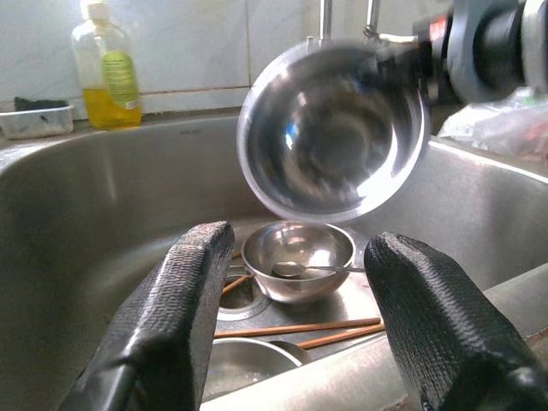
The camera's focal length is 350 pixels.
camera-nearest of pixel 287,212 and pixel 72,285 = pixel 287,212
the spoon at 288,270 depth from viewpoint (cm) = 47.1
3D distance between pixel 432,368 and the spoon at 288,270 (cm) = 41.1
